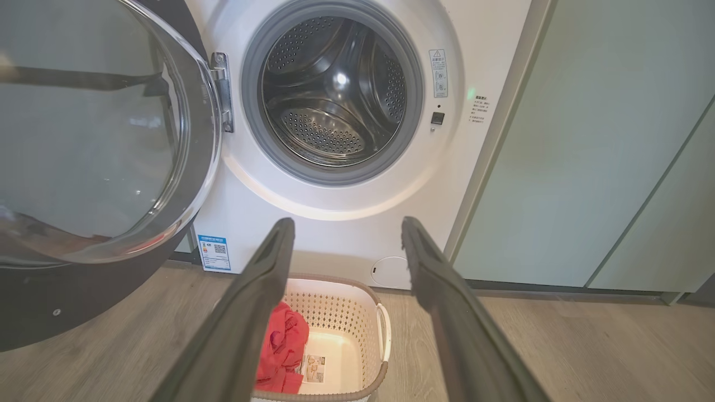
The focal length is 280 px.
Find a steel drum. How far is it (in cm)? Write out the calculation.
Pixel: (335, 95)
Edge pixels: (263, 91), (405, 91)
Span in pixels = 405 - 263 = 142 px
Physical span: about 26.0 cm
Depth = focal length * physical span / span in pixels = 280 * 26.0 / 142 = 51.3 cm
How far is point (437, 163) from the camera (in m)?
0.563
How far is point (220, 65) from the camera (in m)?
0.477
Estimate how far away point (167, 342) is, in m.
0.568
